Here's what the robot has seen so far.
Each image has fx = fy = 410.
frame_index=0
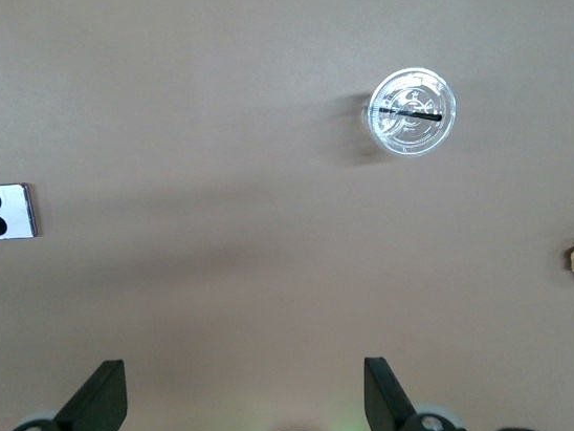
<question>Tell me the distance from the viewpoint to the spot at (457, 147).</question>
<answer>609 millimeters</answer>
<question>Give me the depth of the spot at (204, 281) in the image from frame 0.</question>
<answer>654 millimeters</answer>
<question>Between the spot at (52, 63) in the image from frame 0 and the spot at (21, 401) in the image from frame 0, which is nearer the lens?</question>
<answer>the spot at (52, 63) in the image from frame 0</answer>
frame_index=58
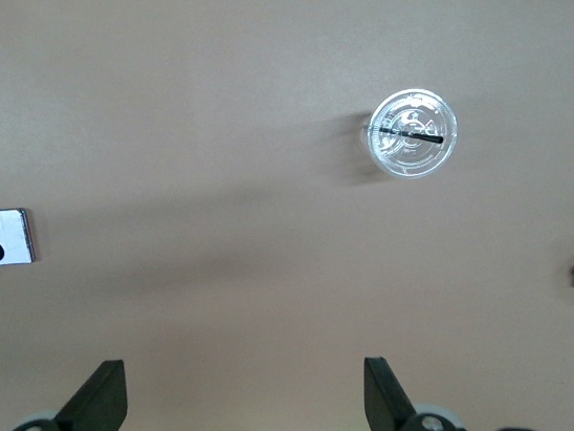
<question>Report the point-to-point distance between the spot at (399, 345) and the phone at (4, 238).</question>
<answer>640 millimeters</answer>
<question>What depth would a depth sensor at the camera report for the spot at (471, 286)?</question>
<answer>640 millimeters</answer>
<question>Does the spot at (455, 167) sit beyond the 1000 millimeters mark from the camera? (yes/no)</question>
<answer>no</answer>
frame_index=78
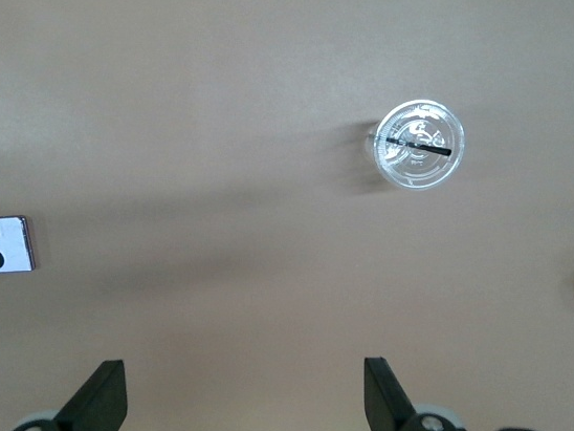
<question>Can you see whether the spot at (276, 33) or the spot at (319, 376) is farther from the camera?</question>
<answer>the spot at (319, 376)</answer>
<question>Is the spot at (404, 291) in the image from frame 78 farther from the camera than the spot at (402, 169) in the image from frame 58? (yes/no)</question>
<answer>yes</answer>
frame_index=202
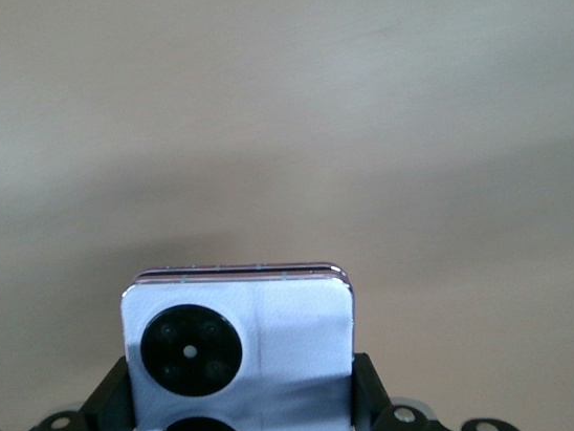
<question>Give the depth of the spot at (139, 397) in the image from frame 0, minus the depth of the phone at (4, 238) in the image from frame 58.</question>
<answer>107 millimeters</answer>
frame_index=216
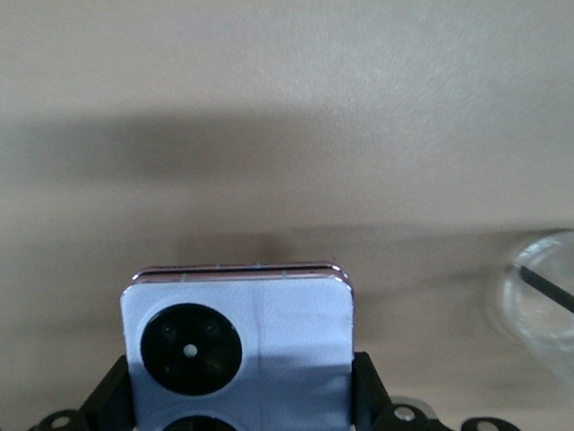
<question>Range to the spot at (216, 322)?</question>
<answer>125 millimeters</answer>
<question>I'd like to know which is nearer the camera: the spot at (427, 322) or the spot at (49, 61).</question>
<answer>the spot at (49, 61)</answer>
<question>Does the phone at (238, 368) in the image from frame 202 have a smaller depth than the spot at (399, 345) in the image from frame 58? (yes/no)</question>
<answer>yes</answer>
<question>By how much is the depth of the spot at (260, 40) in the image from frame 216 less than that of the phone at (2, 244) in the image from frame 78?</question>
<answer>418 millimeters</answer>
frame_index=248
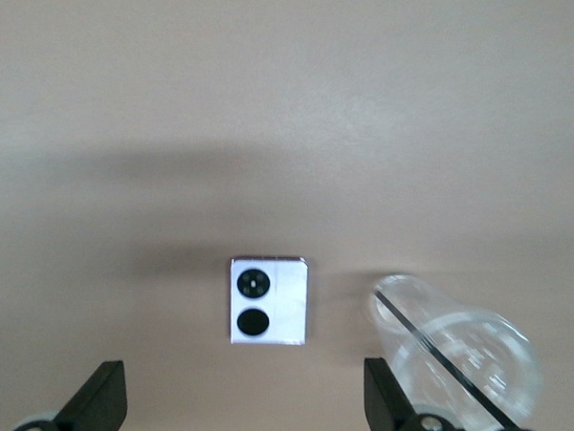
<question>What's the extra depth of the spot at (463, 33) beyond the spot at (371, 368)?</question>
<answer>230 millimeters</answer>
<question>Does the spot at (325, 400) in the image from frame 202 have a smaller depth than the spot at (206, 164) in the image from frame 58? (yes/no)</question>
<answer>yes</answer>
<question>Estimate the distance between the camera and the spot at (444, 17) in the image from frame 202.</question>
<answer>281 millimeters</answer>
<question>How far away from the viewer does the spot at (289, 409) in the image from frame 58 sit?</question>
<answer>682 millimeters</answer>
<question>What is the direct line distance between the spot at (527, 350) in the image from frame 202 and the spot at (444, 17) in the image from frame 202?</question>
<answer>274 millimeters</answer>
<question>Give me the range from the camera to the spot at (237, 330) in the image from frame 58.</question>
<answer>652 millimeters</answer>
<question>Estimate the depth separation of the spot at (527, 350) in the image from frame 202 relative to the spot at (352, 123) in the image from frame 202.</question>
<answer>50 millimeters</answer>
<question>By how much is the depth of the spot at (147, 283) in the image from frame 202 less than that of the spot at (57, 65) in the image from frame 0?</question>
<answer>450 millimeters</answer>
